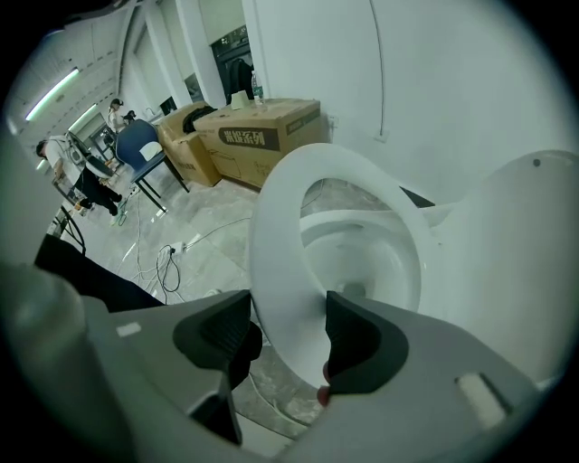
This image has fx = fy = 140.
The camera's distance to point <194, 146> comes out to 76.5 cm.
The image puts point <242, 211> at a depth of 92.0 cm.
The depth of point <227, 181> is 110.2 cm.
